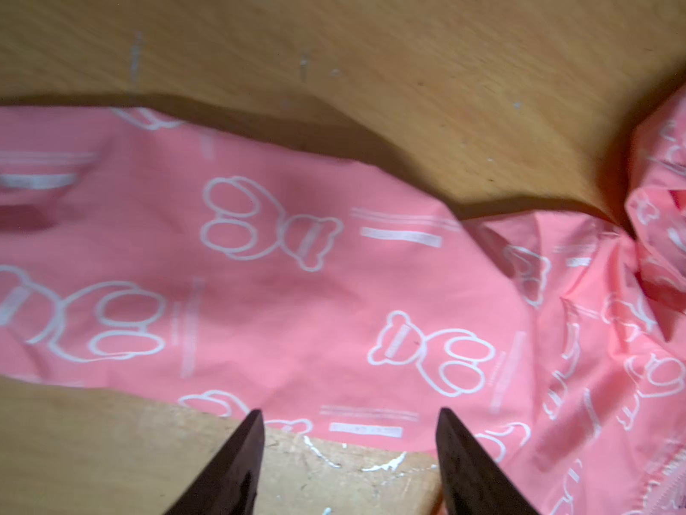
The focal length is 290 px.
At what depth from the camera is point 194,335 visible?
0.14 meters

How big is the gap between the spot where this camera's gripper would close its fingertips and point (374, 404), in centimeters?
8.3

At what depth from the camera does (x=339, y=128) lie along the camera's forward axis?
6.92 inches

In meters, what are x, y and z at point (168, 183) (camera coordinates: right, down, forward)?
(-0.083, -0.033, 0.136)

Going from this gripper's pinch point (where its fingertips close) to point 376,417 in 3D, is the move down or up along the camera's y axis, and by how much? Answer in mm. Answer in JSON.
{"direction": "down", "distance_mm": 38}

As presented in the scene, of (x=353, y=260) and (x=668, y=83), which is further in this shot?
(x=668, y=83)

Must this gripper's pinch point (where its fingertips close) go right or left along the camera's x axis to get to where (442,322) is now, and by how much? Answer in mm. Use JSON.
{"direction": "right", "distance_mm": 57}

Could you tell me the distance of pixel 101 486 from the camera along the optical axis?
0.509 feet

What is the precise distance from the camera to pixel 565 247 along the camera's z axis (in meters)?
0.21

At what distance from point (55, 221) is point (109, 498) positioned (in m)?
0.14

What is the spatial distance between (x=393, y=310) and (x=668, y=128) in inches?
9.18

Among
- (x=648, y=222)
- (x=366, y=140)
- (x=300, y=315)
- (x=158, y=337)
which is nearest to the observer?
(x=158, y=337)

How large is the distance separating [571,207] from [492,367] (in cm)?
14.6

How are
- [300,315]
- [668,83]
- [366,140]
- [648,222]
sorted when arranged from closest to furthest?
[300,315] < [366,140] < [648,222] < [668,83]

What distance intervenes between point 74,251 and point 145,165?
1.85 inches

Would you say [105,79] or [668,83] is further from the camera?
[668,83]

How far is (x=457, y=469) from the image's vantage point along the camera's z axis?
0.07 metres

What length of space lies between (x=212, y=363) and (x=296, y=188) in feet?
0.31

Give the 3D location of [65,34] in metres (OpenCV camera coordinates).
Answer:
(-0.135, -0.101, 0.137)

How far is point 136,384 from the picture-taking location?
13.2 cm

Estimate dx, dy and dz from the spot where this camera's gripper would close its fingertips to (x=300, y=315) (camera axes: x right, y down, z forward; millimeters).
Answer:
(-21, -21, 60)

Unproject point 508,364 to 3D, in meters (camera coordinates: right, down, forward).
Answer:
(0.098, 0.059, 0.173)

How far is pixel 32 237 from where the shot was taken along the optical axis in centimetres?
12.0

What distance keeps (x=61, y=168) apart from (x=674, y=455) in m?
0.46

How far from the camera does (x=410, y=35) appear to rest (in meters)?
0.18

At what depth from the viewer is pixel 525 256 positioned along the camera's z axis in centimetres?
19.4
